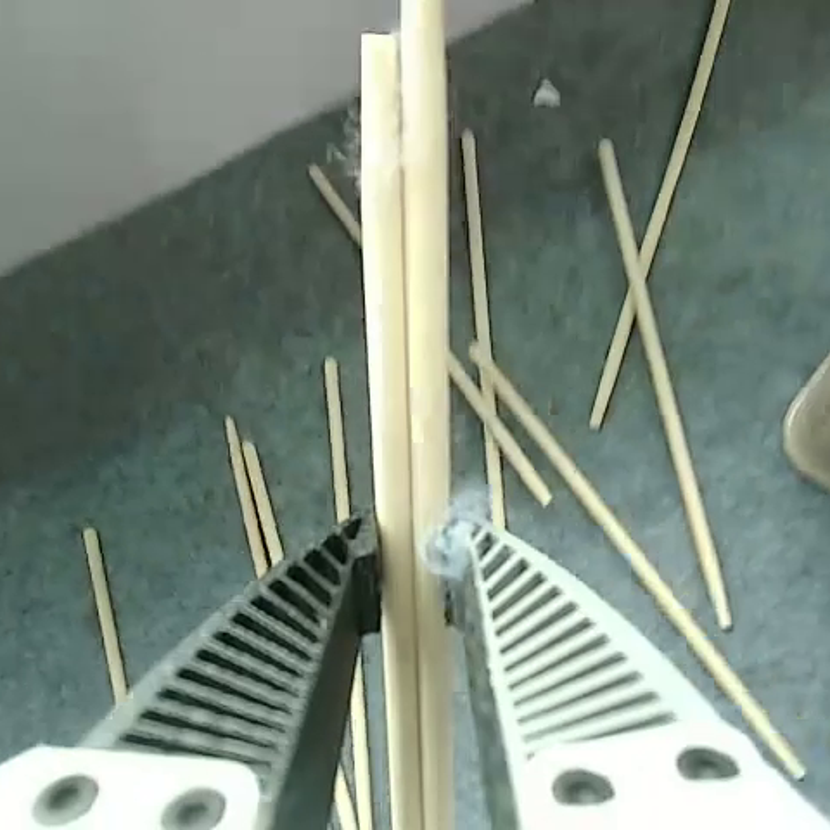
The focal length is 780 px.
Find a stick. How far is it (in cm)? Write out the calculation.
Pixel: (593, 502)
Edge pixels: (474, 346), (802, 777)
Apparent span = √((802 - 474)² + (777 - 346)²) = 542 px
Physical span ≈ 19.5 cm
Distance = focal length · physical span / apparent span = 780 · 19.5 / 542 = 28.1 cm
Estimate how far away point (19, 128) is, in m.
0.332
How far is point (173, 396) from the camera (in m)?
0.366
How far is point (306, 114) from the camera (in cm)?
37.7
